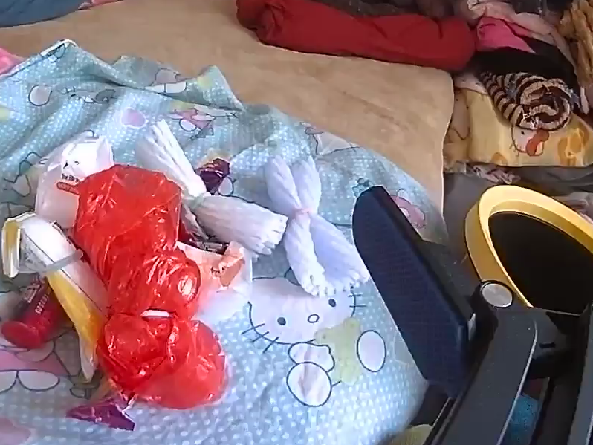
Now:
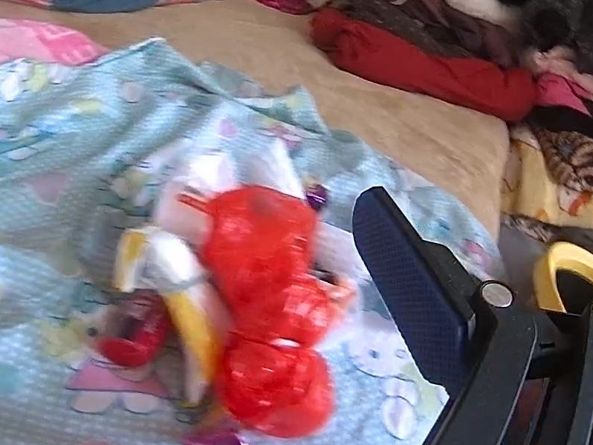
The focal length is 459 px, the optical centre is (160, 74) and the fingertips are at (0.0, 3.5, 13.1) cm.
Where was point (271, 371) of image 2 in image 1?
[144, 342]
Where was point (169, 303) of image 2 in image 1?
[51, 285]
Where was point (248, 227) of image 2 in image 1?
[111, 205]
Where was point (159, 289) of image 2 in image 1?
[40, 272]
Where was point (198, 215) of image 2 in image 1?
[71, 199]
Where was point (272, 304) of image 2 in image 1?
[135, 276]
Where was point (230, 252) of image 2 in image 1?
[95, 231]
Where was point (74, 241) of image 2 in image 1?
out of view
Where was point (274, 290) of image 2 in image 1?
[137, 263]
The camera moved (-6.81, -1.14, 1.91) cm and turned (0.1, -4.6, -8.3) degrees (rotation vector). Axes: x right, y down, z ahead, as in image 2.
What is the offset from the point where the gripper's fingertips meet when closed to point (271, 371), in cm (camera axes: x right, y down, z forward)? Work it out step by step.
Same point in image 1: (144, 342)
Lens distortion: too large to triangulate
Depth ≈ 19.2 cm
Right of the camera ≈ 5.6 cm
Down from the camera ≈ 15.1 cm
Offset = (right, down, depth) - fingertips = (5.6, 15.1, 19.2) - (0.0, 3.5, 13.1) = (5.6, 11.6, 6.1) cm
Between the fingers? no
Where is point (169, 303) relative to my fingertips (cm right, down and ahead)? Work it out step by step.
Same point in image 1: (51, 285)
Lens distortion: too large to triangulate
Depth ≈ 23.4 cm
Right of the camera ≈ 0.5 cm
Down from the camera ≈ 12.8 cm
Offset = (right, down, depth) - fingertips = (0.5, 12.8, 23.4) - (0.0, 3.5, 13.1) = (0.5, 9.3, 10.3) cm
Between the fingers? no
